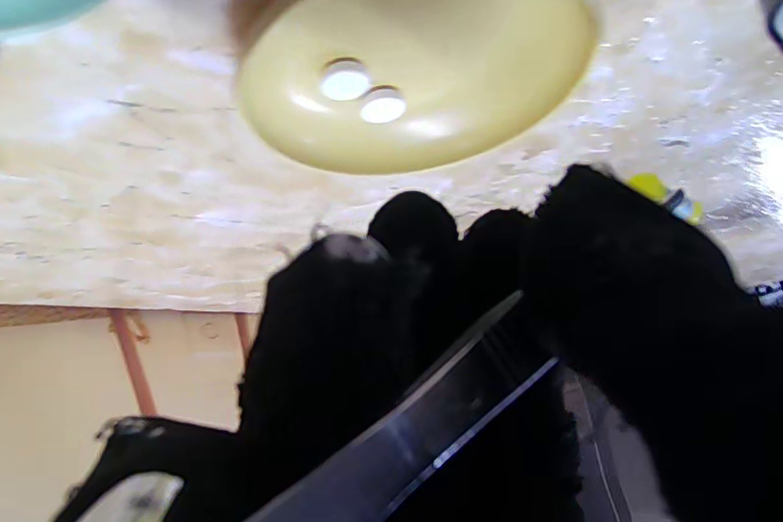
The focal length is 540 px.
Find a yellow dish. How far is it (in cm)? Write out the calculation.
Position in the image: (474, 62)
Opposite edges: (236, 74), (584, 74)
Size in pixels = 584 − 236 = 348 px
Physical size ≈ 9.8 cm
Depth = focal length × physical size / size in pixels = 540 × 9.8 / 348 = 15.2 cm
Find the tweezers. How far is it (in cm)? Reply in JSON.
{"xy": [345, 502], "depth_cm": 6.5}
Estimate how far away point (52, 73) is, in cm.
15.5
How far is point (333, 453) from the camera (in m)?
0.069
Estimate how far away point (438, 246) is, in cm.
10.3
